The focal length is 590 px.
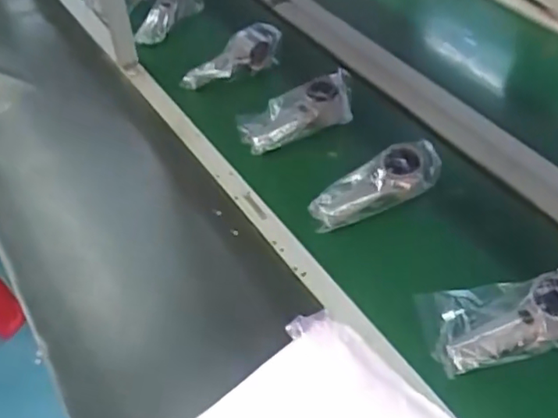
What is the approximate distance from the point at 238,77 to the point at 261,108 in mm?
76

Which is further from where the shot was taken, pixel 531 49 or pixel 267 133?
pixel 531 49

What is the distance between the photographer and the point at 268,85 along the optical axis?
94.7 cm

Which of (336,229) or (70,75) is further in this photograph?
(70,75)

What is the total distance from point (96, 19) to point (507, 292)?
2.906 ft

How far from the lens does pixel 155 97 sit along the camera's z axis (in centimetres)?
96.2

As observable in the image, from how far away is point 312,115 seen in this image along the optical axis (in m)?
0.904

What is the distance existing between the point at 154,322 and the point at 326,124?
39.5cm

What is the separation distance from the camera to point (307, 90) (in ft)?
2.936

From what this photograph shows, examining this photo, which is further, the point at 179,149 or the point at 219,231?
the point at 179,149

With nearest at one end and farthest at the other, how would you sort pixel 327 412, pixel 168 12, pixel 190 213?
pixel 327 412 < pixel 190 213 < pixel 168 12

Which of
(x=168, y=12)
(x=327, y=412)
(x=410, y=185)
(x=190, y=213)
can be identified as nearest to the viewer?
(x=327, y=412)

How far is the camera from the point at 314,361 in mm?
634

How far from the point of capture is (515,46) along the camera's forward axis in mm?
1184

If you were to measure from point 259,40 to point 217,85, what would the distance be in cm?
10.4

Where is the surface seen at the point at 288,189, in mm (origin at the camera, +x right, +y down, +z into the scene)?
(13, -28, 840)

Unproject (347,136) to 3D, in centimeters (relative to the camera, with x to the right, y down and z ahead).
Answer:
(10.5, -11.2, 90.4)

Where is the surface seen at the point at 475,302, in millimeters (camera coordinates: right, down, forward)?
(233, 111, 703)

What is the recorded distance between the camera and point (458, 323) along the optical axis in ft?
2.248

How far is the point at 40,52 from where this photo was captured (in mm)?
1179

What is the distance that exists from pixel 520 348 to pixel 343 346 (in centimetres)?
19.1

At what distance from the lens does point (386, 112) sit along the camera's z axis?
897 mm

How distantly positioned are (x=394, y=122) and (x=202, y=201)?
0.309 metres
